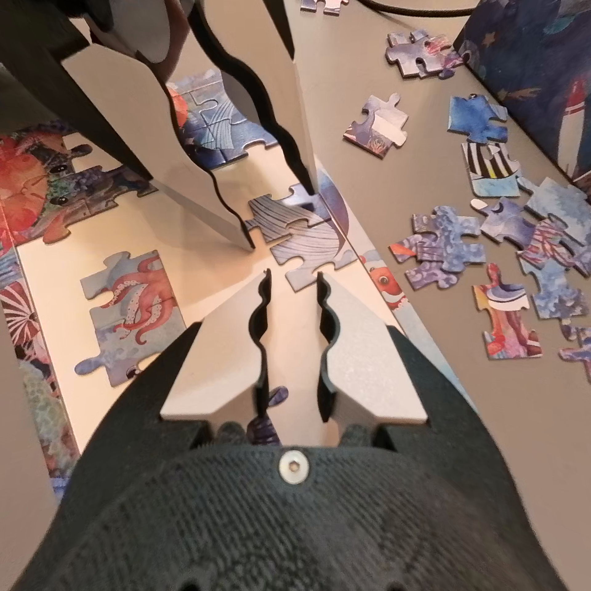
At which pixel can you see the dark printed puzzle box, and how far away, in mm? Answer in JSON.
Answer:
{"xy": [537, 70], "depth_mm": 177}

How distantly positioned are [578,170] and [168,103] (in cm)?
27.0

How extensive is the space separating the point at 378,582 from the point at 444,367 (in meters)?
0.136

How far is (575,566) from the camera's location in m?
0.128

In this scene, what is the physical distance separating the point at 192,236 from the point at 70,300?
80mm

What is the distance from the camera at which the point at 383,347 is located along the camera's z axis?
0.273ft

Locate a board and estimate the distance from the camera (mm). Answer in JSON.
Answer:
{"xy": [228, 308], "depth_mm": 101}

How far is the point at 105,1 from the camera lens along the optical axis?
0.268ft

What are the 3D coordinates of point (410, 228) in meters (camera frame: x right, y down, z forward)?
(0.080, -0.047, 0.173)

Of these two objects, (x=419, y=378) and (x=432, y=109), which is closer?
(x=419, y=378)

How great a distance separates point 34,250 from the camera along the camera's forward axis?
0.503 feet

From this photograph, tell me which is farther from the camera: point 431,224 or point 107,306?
point 431,224

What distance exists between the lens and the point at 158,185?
11.3 cm

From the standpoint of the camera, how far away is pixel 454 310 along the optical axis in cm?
15.9

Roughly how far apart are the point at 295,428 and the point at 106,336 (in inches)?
4.73

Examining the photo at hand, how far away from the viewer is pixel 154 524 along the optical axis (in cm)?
4.2

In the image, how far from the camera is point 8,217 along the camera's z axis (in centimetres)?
15.7

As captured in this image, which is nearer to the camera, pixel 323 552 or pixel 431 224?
pixel 323 552

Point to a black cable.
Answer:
(416,11)

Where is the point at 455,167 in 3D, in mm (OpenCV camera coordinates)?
(120, -96, 186)
